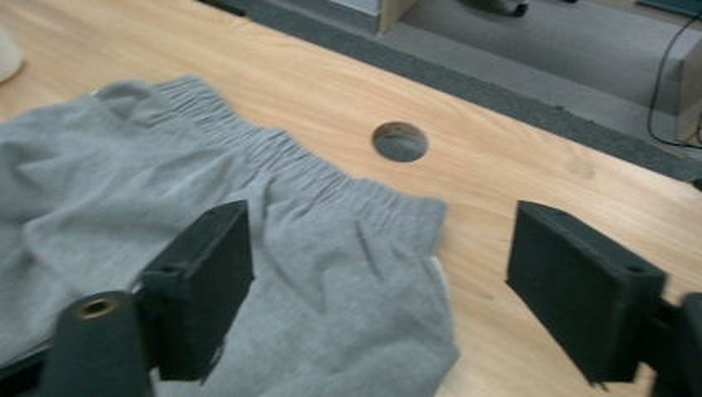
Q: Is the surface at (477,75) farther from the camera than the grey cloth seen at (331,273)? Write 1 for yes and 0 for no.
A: 1
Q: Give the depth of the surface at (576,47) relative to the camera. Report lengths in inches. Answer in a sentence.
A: The camera sees the surface at (576,47) at a depth of 58.7 inches.
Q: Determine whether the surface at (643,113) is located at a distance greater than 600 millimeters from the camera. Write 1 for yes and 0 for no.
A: 1
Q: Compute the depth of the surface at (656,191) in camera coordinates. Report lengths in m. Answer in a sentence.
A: From where the picture was taken, the surface at (656,191) is about 0.294 meters away.
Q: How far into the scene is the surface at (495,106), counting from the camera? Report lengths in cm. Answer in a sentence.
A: In camera coordinates, the surface at (495,106) has a depth of 125.4 centimeters.
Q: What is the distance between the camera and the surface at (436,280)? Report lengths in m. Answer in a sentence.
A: Measured from the camera, the surface at (436,280) is 0.216 meters away.
